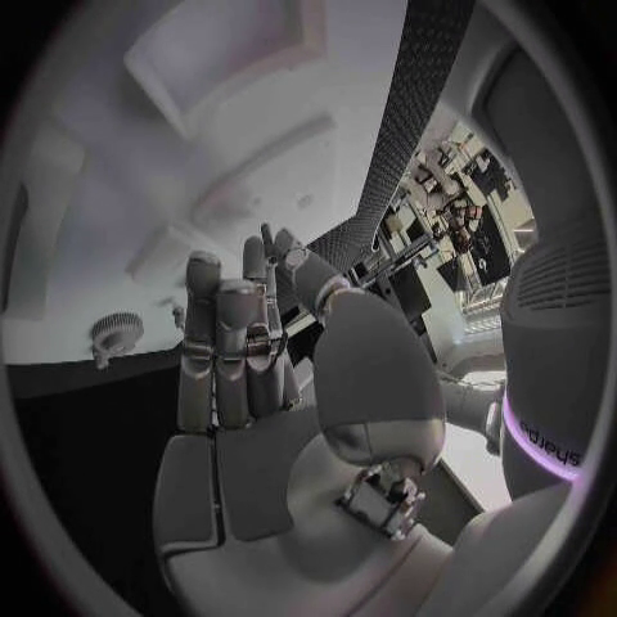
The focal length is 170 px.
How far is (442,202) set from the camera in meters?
1.770

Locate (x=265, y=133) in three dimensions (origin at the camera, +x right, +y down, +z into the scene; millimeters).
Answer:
(-22, -81, 79)

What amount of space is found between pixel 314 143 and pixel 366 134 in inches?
2.13

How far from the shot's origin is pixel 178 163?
6.5 cm

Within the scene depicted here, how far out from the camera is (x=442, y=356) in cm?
297.0

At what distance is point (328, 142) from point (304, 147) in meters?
0.021

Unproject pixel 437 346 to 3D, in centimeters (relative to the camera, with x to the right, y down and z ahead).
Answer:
(289.7, 67.9, 304.2)

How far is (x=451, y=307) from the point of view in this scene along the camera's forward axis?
9.312ft

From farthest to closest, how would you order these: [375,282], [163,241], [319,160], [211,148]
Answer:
1. [375,282]
2. [319,160]
3. [163,241]
4. [211,148]

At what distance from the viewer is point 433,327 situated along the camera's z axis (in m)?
3.049

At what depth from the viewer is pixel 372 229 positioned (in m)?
0.370

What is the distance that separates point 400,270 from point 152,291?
1359 millimetres

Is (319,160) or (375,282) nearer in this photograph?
(319,160)

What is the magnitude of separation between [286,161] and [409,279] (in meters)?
1.287

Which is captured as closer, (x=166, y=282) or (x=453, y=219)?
(x=166, y=282)

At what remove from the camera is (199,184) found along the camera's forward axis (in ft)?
0.275

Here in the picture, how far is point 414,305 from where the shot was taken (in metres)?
1.100

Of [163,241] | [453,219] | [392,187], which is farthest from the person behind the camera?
[453,219]

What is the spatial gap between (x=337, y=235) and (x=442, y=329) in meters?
3.971

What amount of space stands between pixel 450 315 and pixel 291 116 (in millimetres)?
4179

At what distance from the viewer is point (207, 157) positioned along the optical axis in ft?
0.239

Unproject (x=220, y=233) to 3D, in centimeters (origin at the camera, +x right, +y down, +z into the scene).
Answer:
(-7.0, -4.9, 12.9)

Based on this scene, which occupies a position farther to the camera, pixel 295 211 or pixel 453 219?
pixel 453 219
